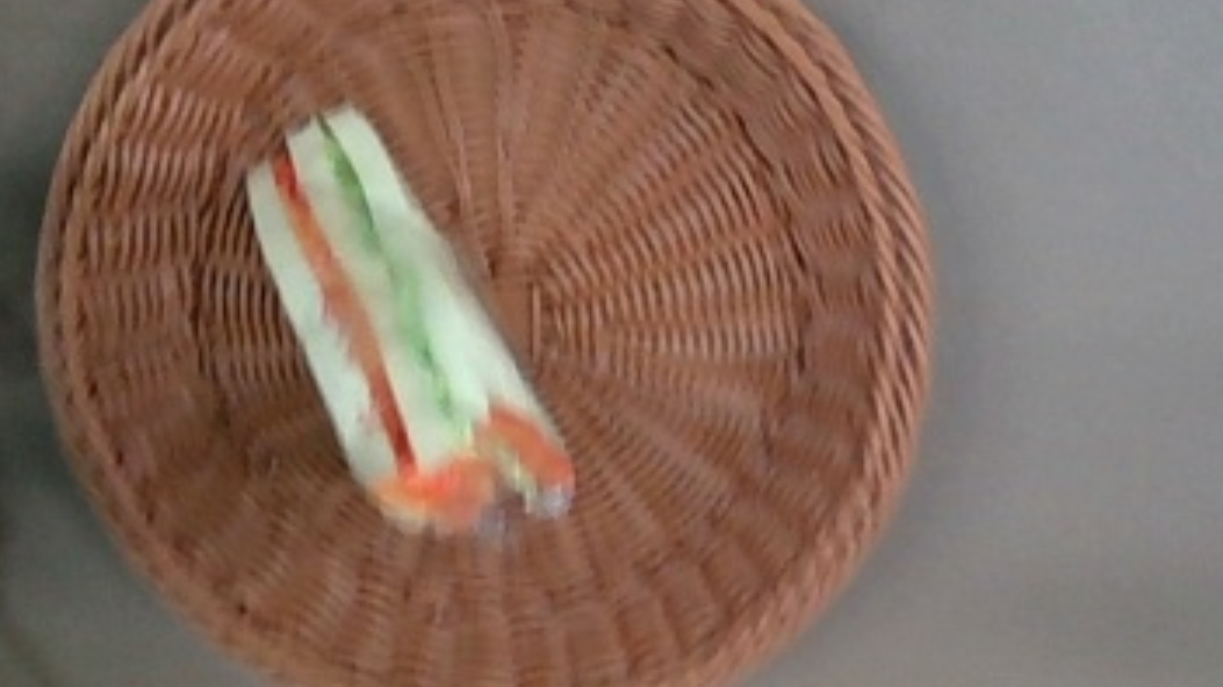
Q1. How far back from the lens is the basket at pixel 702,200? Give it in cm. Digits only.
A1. 47.5

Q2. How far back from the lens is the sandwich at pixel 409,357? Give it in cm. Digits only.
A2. 39.2

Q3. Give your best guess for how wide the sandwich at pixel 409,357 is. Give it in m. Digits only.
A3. 0.055

